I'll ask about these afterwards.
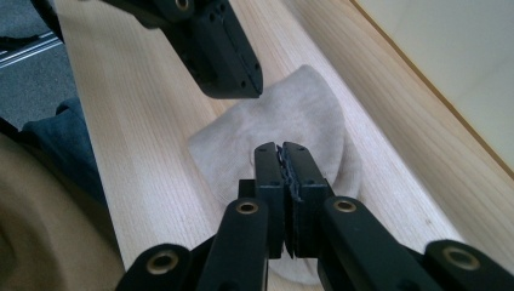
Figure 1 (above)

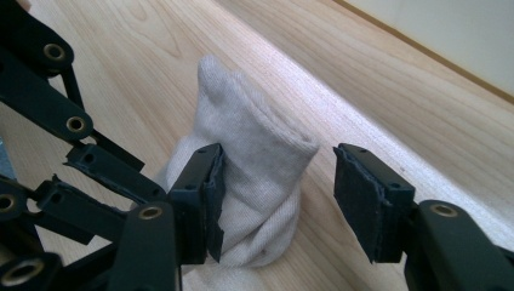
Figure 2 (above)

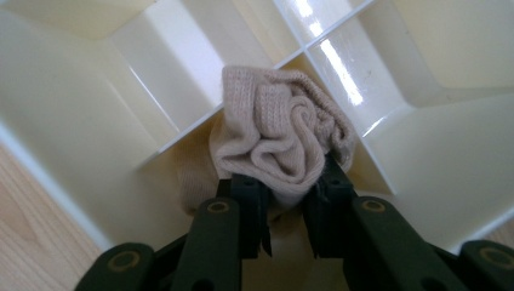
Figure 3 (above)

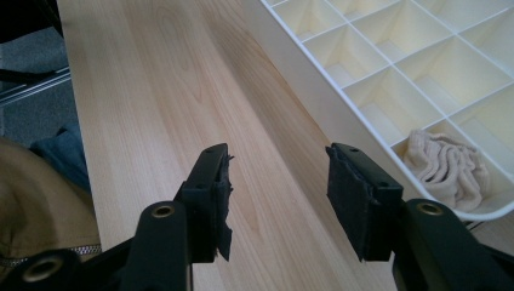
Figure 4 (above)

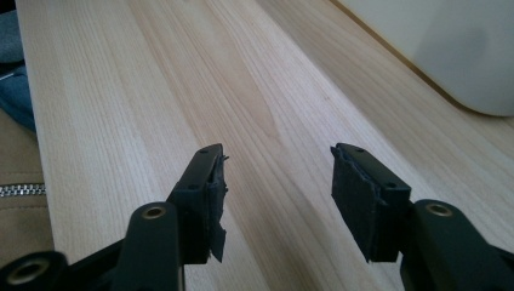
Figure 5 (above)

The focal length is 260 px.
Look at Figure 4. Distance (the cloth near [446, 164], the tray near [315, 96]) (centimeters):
10.1
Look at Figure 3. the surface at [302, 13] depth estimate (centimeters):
12.0
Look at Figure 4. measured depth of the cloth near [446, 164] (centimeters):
17.4
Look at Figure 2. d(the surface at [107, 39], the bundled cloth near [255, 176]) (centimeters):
16.9
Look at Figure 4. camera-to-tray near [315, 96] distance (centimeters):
20.8
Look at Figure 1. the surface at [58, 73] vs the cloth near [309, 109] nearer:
cloth near [309, 109]
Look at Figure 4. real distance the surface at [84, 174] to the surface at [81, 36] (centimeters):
17.8
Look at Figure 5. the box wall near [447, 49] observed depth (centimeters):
12.7
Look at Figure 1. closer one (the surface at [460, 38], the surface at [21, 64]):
surface at [460, 38]
